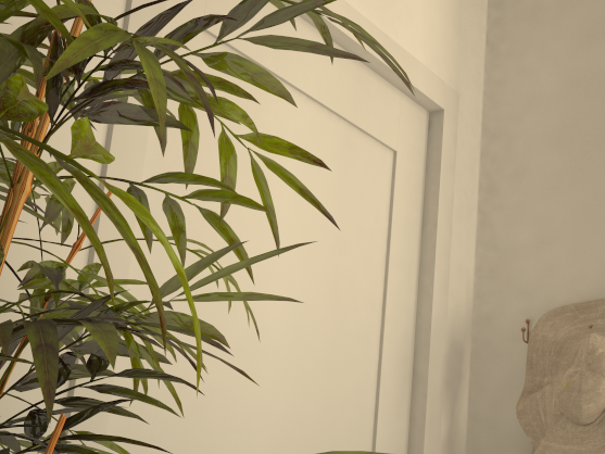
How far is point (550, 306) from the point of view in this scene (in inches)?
80.6

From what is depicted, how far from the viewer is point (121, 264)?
1341 mm

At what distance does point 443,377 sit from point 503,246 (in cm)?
35

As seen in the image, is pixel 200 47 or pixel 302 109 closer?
pixel 200 47

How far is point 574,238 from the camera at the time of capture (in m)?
2.06

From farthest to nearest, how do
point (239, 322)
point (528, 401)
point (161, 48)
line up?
1. point (528, 401)
2. point (239, 322)
3. point (161, 48)

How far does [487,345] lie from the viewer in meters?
2.11

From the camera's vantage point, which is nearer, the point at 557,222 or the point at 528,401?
the point at 528,401

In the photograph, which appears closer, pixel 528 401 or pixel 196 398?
pixel 196 398

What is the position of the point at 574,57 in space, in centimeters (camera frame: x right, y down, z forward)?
(62, -39, 218)

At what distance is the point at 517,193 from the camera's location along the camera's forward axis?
7.13 feet

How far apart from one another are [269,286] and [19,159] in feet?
3.97

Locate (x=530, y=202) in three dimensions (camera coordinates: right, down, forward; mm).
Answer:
(515, -56, 2147)

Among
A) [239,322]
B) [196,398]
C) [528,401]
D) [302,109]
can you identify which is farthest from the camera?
[528,401]

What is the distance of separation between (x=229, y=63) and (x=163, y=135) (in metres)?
0.09

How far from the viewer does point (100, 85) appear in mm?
692

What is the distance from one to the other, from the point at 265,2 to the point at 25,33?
0.18m

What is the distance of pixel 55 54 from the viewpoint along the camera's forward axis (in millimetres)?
670

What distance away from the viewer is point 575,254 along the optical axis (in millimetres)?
2045

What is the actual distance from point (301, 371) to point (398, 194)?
488mm

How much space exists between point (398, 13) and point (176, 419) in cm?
101

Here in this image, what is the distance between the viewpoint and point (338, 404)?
1784 millimetres

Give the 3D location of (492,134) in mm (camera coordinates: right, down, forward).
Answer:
(449, -220, 2259)
